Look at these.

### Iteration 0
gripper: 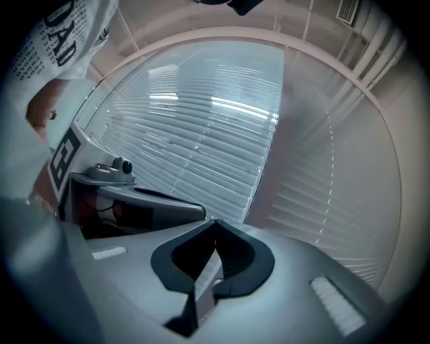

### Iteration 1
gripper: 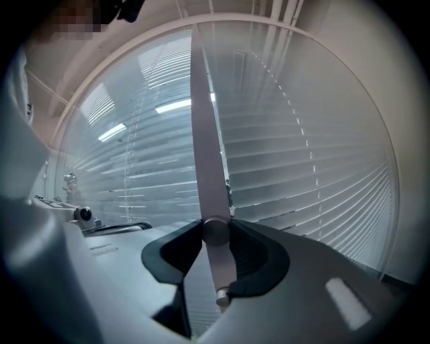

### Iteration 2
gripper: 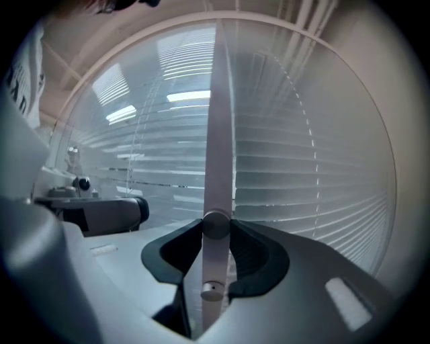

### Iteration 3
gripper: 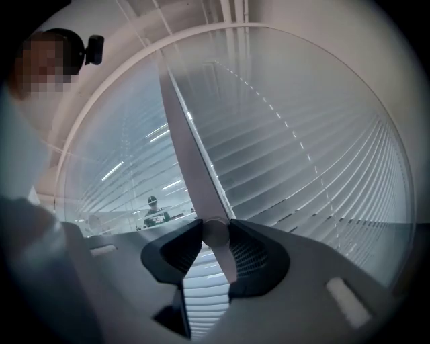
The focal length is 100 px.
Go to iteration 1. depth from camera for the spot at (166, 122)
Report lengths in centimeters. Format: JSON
{"value_cm": 21.3}
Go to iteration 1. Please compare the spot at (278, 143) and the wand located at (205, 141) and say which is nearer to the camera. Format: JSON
{"value": "wand located at (205, 141)"}
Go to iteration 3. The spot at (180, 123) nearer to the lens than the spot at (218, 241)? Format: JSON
{"value": false}
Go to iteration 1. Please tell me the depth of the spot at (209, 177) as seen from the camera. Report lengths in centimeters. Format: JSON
{"value_cm": 11.0}
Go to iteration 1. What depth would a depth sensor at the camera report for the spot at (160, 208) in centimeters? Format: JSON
{"value_cm": 17.4}
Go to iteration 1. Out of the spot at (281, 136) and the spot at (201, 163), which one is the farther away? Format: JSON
{"value": "spot at (281, 136)"}
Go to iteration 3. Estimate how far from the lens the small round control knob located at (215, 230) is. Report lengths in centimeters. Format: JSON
{"value_cm": 9.8}
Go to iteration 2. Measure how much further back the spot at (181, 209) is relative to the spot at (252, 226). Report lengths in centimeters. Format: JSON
{"value_cm": 10.0}
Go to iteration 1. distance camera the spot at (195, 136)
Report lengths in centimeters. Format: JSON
{"value_cm": 11.6}
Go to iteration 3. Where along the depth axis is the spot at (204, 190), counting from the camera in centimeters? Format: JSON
{"value_cm": 10.9}
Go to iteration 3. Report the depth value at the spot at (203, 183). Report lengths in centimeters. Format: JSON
{"value_cm": 11.0}
